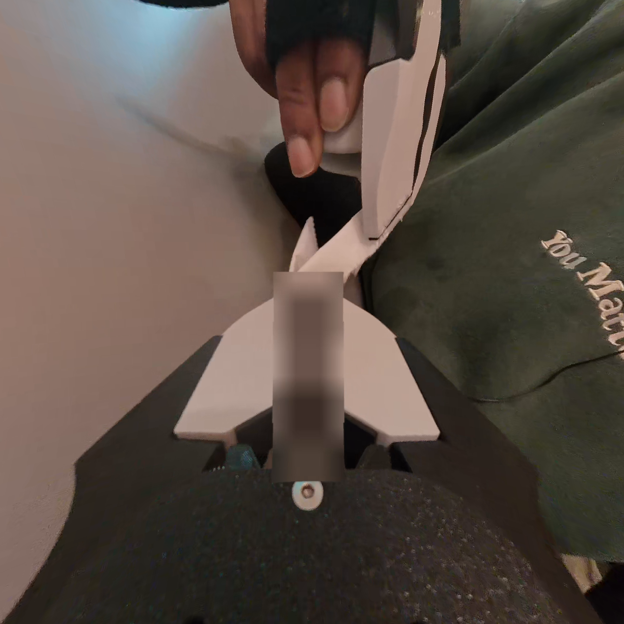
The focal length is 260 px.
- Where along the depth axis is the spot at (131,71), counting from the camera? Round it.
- Looks like 18cm.
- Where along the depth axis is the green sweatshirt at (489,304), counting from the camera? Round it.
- Looks like 21cm.
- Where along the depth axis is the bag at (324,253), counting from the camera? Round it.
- Looks like 11cm.
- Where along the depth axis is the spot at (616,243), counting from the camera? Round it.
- Looks like 17cm.
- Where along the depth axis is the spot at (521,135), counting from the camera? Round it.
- Looks like 22cm.
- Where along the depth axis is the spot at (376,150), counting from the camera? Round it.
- Looks like 9cm.
